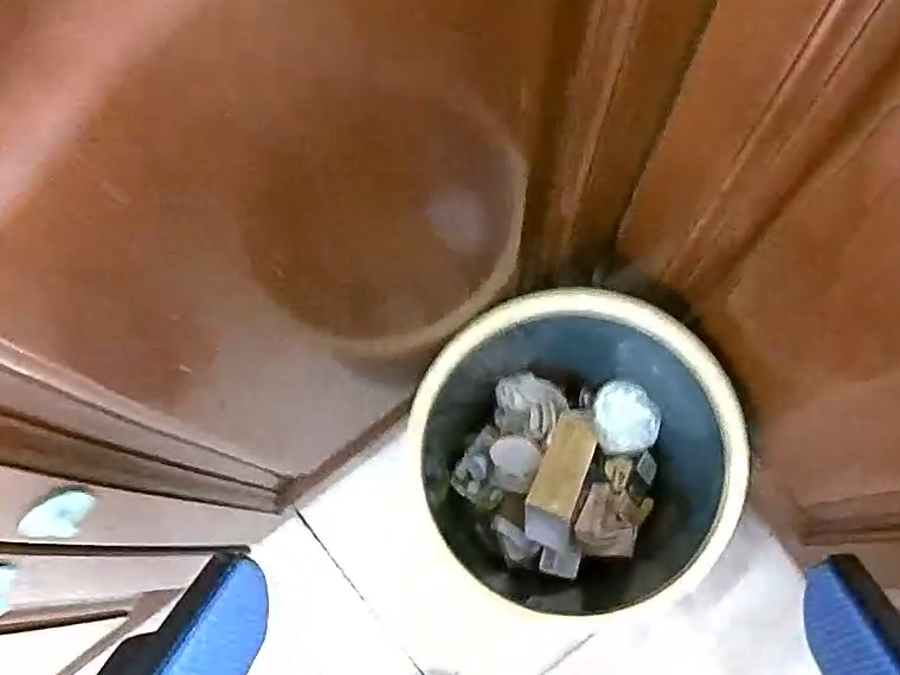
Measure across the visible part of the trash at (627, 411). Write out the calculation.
Actual span ≈ 6.3 cm
Opposite edges: (627, 380), (627, 454)
Span in the image = 454 − 380 = 74 px
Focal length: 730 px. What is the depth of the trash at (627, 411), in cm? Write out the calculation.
Depth = focal length × actual span ÷ span in the image = 730 × 6.3 ÷ 74 = 62.1 cm
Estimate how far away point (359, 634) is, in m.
0.696
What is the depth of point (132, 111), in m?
0.143
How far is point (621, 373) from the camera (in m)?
0.602
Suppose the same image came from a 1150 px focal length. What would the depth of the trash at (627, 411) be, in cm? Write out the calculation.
Depth = focal length × actual span ÷ span in the image = 1150 × 6.3 ÷ 74 = 97.9 cm
